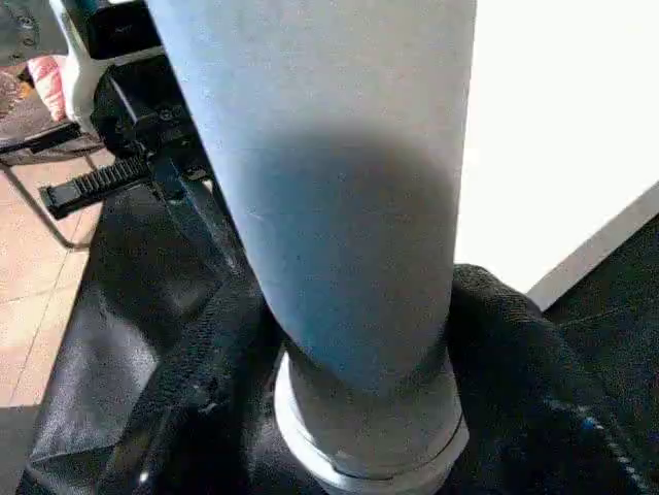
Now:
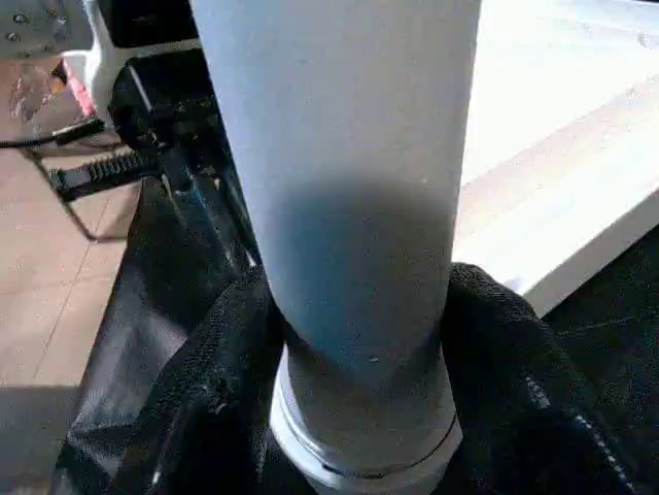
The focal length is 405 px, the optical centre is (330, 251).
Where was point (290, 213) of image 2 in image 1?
moved
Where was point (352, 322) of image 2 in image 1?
moved
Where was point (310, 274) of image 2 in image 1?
moved
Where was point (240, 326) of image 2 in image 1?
on the gripper
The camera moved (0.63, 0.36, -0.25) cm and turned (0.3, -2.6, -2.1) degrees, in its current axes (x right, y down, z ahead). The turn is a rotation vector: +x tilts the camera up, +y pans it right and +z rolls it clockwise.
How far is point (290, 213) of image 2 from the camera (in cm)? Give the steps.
Match in image 1: it moved, so can't triangulate
Depth ~ 6.2 cm
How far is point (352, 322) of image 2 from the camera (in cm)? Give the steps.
Match in image 1: it moved, so can't triangulate
Depth ~ 7.2 cm
